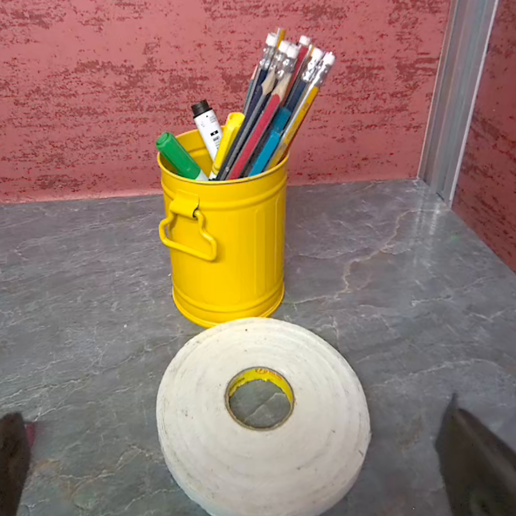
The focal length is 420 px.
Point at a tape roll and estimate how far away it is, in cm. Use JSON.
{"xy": [262, 478], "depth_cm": 21.2}
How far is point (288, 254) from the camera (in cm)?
38.2
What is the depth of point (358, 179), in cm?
53.6
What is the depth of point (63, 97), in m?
0.45
